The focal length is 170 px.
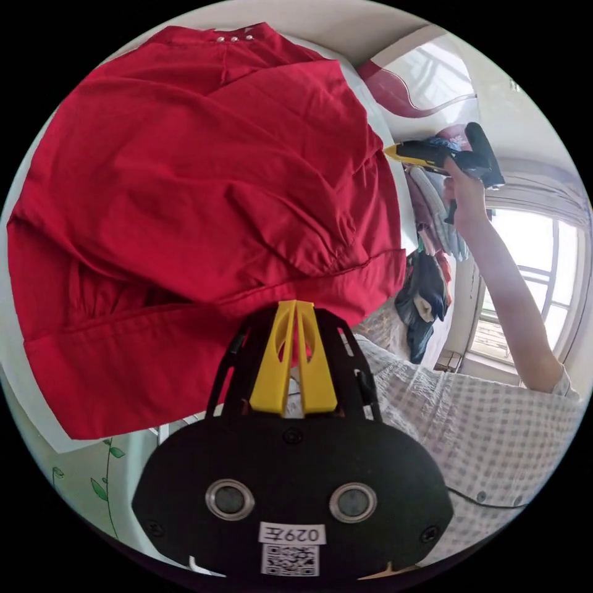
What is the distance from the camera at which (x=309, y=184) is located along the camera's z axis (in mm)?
135

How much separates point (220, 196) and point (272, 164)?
5.4 cm

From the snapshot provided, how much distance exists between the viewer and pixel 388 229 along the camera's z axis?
0.231m

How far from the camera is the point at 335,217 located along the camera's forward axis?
15.0 centimetres

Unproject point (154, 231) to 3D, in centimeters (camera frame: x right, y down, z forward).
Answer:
(-9.5, -4.7, 8.5)

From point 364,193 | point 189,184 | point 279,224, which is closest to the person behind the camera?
point 189,184

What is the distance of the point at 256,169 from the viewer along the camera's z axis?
4.47 inches

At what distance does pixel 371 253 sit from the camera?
21.2cm

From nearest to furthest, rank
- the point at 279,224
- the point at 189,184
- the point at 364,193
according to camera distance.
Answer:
the point at 189,184, the point at 279,224, the point at 364,193

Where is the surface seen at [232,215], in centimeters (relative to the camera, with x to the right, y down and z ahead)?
(-4.9, -6.4, 11.3)

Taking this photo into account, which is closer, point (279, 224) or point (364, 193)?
point (279, 224)

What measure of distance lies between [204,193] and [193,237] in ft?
0.107

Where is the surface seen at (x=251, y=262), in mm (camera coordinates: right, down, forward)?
(-36, -31, 129)

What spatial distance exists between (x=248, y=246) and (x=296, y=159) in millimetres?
93

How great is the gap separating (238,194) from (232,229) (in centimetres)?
2.7

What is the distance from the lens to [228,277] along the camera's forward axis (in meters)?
0.120

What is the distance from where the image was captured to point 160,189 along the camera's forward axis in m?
0.081

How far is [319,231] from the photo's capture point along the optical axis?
14.9cm

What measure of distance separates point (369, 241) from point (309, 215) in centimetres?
10.5

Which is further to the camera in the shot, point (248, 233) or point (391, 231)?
point (391, 231)

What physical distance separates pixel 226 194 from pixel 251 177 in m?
0.026

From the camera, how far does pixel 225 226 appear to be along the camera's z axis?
11.2cm

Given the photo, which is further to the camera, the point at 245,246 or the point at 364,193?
the point at 364,193
